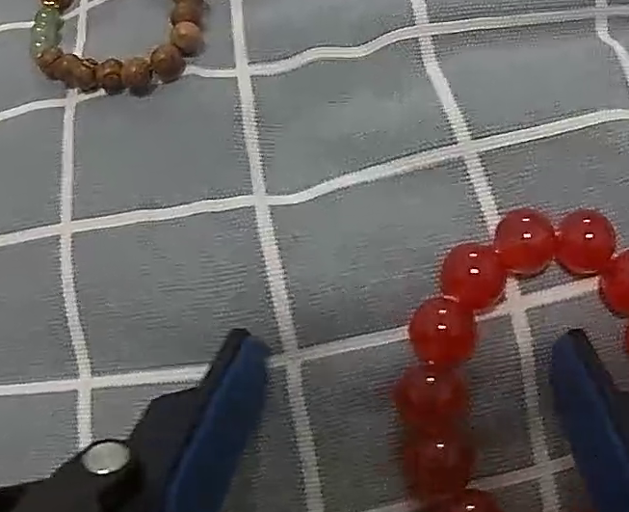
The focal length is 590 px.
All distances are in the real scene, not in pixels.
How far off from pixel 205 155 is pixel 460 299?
0.067 metres

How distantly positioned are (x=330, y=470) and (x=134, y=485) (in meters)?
0.048

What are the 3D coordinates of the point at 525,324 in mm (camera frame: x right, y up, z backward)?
(43, -15, -118)

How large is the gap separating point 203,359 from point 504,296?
0.065 metres

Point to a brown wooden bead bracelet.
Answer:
[119,22]

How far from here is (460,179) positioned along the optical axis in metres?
0.128

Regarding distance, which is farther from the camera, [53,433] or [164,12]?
[164,12]

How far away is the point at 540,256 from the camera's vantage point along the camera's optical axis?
11.8 centimetres

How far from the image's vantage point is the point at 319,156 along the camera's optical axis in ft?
0.442

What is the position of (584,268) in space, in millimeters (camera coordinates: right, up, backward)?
(57, -3, -117)

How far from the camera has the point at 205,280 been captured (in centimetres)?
12.9

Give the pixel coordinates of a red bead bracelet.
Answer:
[543, 398]

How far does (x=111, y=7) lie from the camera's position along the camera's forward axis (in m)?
0.158

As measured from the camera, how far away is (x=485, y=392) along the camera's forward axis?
115mm

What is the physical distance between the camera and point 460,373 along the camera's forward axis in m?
0.115

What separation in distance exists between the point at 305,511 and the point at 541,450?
0.049 m

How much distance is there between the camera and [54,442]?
122mm

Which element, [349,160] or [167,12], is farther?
[167,12]
